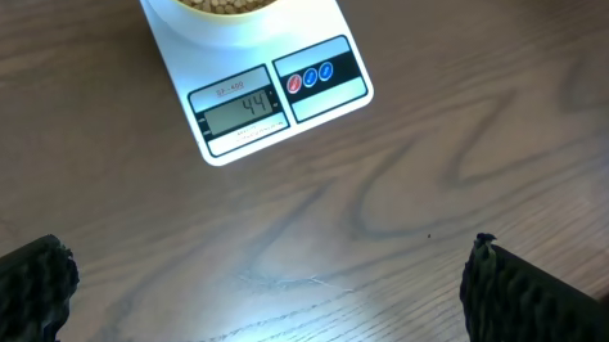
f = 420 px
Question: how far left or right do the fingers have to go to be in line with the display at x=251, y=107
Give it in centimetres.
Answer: Left 1.7 cm

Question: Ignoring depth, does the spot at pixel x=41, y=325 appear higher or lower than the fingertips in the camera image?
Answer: Lower

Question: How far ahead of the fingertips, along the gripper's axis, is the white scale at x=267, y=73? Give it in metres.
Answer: 0.247 m

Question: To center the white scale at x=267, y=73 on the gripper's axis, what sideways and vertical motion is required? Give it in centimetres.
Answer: Left 0.4 cm; down 4.2 cm

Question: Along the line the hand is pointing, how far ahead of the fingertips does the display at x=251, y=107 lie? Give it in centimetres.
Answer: 23.2 cm

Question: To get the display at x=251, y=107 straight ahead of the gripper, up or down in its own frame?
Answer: Down

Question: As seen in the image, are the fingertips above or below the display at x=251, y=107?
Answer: Below

